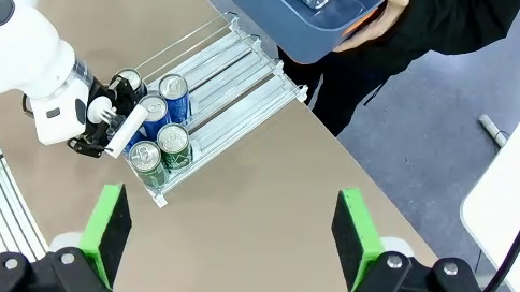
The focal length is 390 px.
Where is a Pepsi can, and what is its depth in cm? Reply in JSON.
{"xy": [157, 108], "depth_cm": 64.0}
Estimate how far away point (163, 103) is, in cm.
64.7
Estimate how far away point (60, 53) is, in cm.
44.7
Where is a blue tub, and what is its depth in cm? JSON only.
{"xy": [307, 33], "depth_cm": 50.7}
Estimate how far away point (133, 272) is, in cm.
64.4
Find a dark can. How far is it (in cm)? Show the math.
Position in the image: (174, 137)
Endpoints: (161, 151), (189, 142)
Size in pixels = √((189 − 161)² + (151 − 142)²) = 29 px
Real size ≈ 4.8 cm
Distance = focal length × real size ÷ size in pixels = 390 × 4.8 ÷ 29 = 64.6 cm
